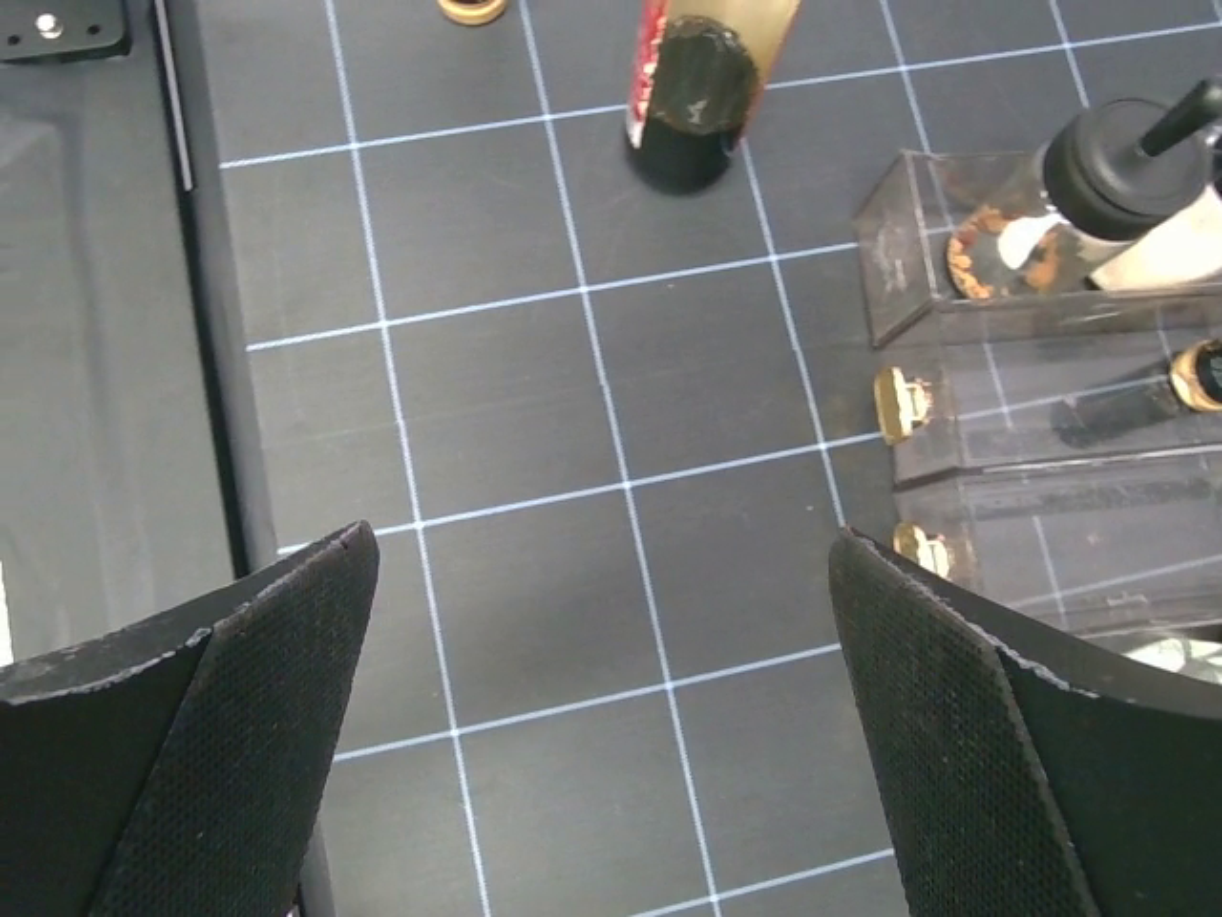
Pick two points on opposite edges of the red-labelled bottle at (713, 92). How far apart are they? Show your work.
Actual size ≈ 5.9 cm
Opposite edges: (634, 80), (758, 100)
Size in pixels = √((758 - 634)² + (100 - 80)²) = 126 px
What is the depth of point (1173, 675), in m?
0.082
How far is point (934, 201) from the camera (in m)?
0.418
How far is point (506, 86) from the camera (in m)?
0.422
